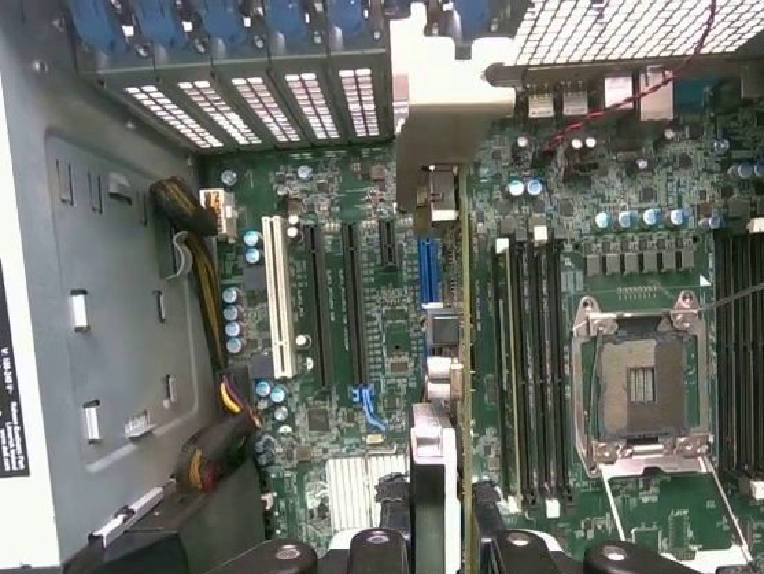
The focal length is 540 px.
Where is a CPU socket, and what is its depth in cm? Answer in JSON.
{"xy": [641, 370], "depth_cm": 30.1}
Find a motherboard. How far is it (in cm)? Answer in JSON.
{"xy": [634, 408], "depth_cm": 30.2}
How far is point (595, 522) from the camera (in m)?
0.31
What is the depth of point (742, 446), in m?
0.30
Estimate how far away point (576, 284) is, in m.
0.30
